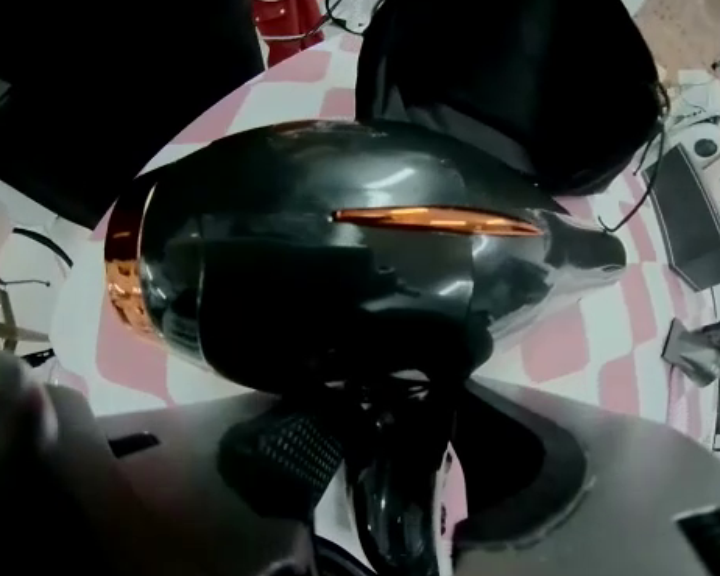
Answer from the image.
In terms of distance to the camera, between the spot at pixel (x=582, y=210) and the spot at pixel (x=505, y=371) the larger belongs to the spot at pixel (x=582, y=210).
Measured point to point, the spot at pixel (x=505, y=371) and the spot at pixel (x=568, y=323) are 6.8 cm apart.
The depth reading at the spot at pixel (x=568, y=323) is 13.2 cm.
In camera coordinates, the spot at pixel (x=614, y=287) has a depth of 14.1 cm.
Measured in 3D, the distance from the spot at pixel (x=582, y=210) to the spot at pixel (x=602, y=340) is 12.9 cm.
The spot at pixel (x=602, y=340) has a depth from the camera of 12.9 cm.
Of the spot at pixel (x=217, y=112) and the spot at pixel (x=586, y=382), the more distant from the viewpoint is the spot at pixel (x=217, y=112).
